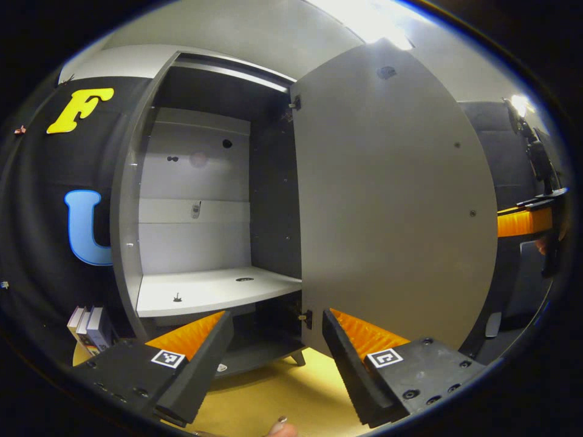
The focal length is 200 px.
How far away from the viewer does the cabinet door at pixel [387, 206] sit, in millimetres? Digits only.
277
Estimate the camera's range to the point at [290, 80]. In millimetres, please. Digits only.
434
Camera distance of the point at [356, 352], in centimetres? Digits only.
7.9
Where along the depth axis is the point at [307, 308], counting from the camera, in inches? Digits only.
15.7
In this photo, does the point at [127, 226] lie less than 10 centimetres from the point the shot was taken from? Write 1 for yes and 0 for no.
0
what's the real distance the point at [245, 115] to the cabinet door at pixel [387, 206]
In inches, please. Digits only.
23.9
